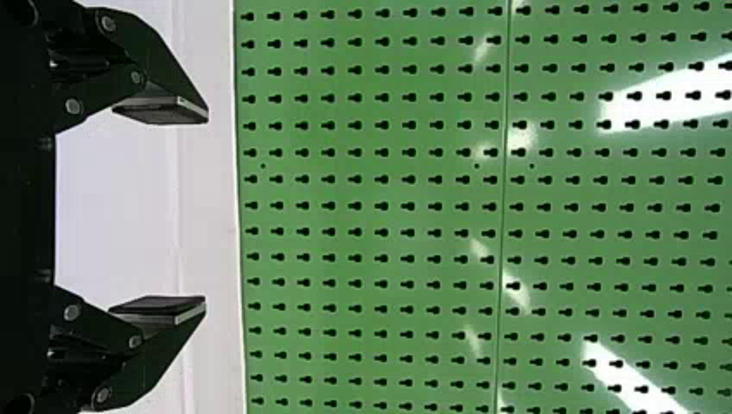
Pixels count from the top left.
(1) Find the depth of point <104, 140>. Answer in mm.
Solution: It's roughly 382 millimetres from the lens.
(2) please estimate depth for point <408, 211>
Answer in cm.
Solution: Maybe 68.9 centimetres.
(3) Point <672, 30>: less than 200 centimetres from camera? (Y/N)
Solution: Y
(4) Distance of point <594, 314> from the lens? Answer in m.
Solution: Roughly 0.684 metres from the viewpoint.
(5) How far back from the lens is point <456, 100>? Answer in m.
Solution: Its depth is about 0.660 metres.
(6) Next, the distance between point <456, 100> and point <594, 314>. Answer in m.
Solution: 0.469 metres
